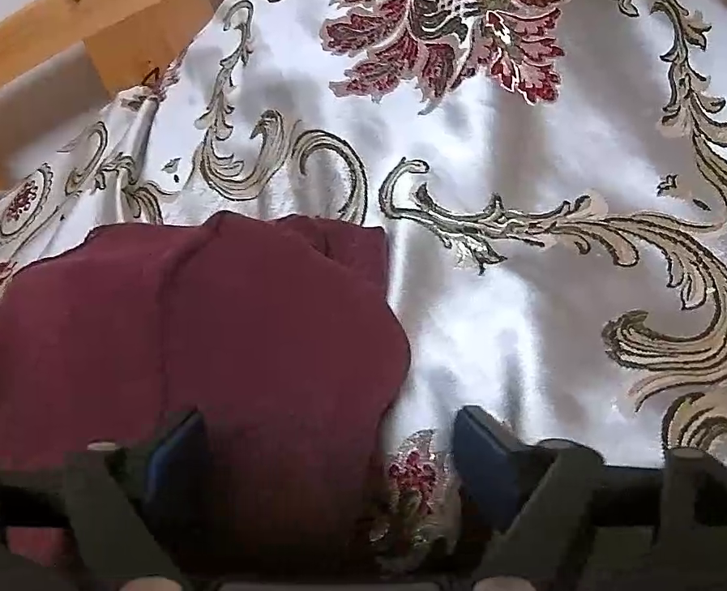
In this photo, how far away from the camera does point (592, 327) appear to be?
0.585ft

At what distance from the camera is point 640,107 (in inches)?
9.63

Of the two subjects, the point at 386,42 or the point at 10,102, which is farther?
the point at 10,102

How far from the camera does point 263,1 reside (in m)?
0.38

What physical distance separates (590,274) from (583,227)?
0.092 ft

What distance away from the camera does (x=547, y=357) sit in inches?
6.84

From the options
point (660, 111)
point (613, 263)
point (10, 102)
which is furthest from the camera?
point (10, 102)

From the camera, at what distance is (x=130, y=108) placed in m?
0.45

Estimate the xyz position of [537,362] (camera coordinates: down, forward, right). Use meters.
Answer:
(0.020, 0.173, 0.052)

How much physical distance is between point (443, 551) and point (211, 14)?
1.555 feet

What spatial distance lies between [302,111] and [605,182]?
15.9 centimetres

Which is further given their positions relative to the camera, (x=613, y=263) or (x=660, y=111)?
(x=660, y=111)

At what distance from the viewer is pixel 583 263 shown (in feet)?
0.66

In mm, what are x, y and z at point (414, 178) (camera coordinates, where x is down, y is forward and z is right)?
(-49, 251, 22)

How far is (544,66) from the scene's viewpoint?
0.27 metres

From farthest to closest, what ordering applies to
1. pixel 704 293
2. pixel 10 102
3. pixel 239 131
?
pixel 10 102 → pixel 239 131 → pixel 704 293

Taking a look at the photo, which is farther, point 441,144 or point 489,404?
point 441,144

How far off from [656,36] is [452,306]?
0.18 m

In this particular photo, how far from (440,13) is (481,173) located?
0.343 feet

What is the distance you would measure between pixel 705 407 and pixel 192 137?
32.7cm

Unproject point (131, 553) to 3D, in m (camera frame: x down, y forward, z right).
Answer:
(0.031, 0.063, -0.027)

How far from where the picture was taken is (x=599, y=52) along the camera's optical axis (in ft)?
0.88

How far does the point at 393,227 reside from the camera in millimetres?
240
